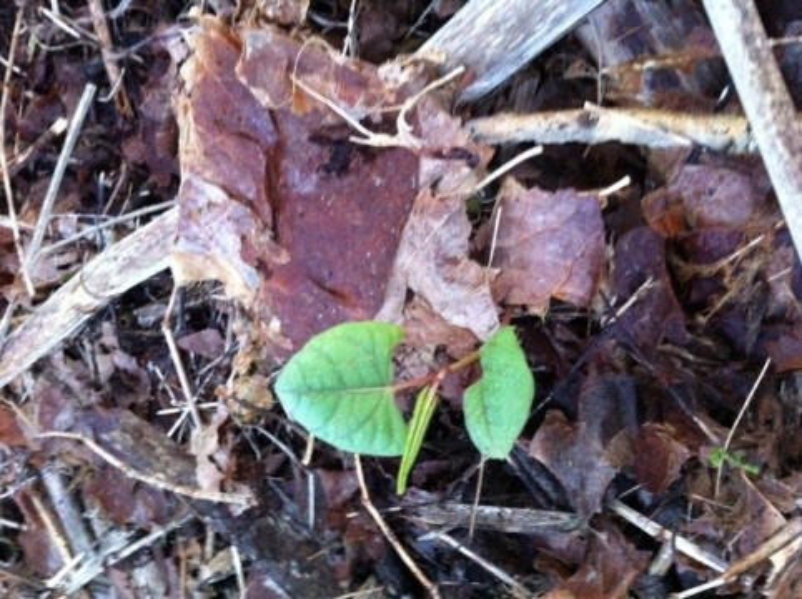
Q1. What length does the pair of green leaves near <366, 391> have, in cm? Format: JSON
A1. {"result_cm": 6.7}

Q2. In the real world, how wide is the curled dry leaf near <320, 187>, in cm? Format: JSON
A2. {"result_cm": 8.0}

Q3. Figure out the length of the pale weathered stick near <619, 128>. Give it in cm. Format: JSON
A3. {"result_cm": 7.4}

